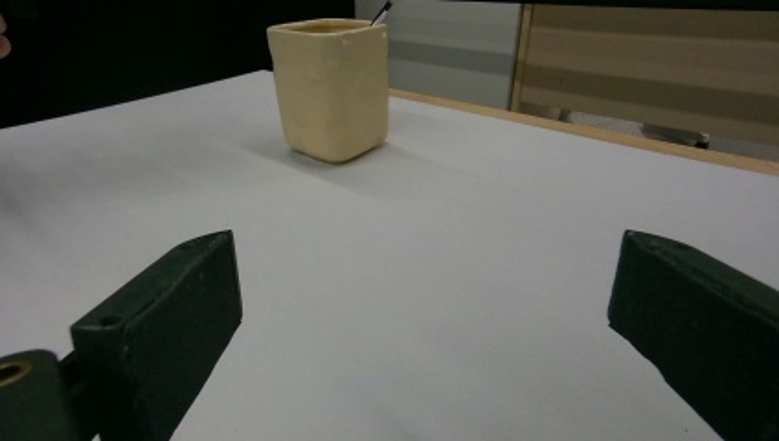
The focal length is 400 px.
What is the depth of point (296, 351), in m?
0.187
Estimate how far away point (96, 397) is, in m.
0.058
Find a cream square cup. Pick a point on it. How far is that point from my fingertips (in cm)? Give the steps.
Where the fingertips would meet: pixel (420, 243), depth ≈ 11.2 cm
Cream square cup: pixel (327, 50), depth ≈ 30.1 cm
Ahead = object depth − fingertip depth = 30.1 − 11.2 = 18.9 cm
Right of the fingertips ≈ -5.5 cm
Down from the fingertips ≈ -13.5 cm
Straight-line distance = √(ahead² + right² + down²) = √(18.9² + (-5.5)² + (-13.5)²) = 23.9 cm
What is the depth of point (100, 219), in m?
0.292
